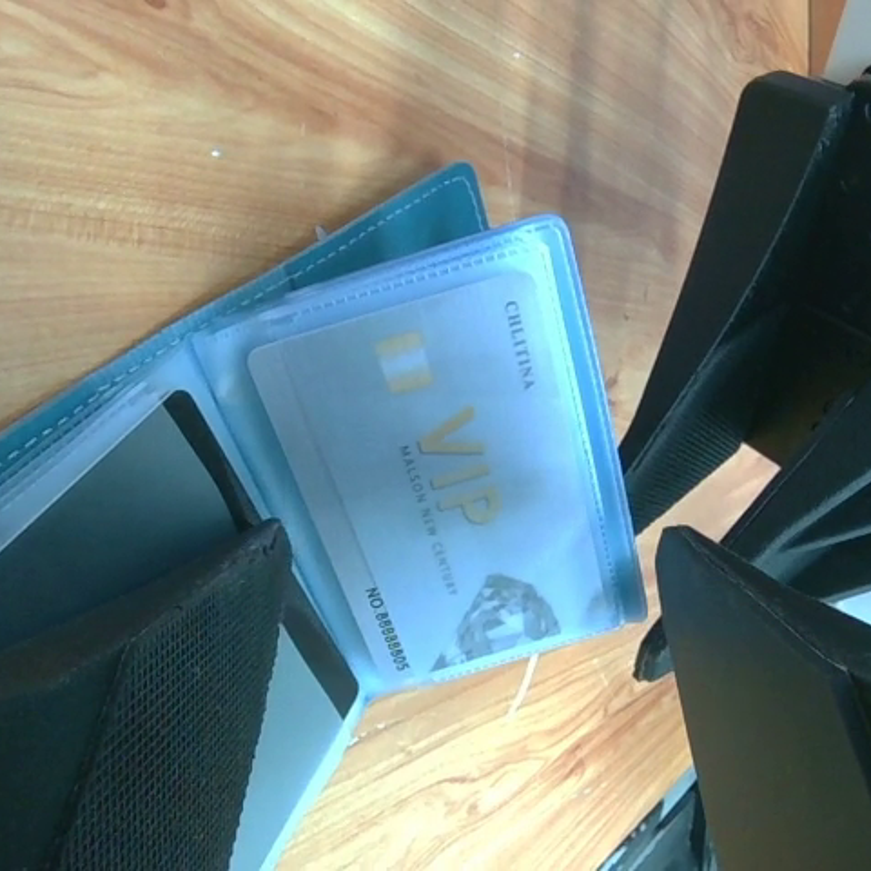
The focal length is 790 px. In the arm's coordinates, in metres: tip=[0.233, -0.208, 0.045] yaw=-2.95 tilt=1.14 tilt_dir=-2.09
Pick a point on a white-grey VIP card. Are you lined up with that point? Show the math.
White-grey VIP card: pixel (418, 400)
Spot straight below the gripper: (424, 532)
Gap right in the picture ≈ -0.005 m
Gap up in the picture ≈ 0.026 m
Picture right, in the arm's axes = (cos(yaw), sin(yaw)) = (cos(-2.95), sin(-2.95)) = (-0.982, -0.190)
Picture up, in the arm's axes = (-sin(yaw), cos(yaw)) = (0.190, -0.982)
Move = gap right × picture right + gap up × picture up = -0.005 × (-0.982, -0.190) + 0.026 × (0.190, -0.982) = (0.010, -0.025) m
Target = tip + move = (0.233, -0.208) + (0.010, -0.025) = (0.243, -0.233) m
Distance to move = √(0.010² + (-0.025)²) = 0.027 m
Lined up (within 0.02 m)? 0.027 ≥ 0.02, so no
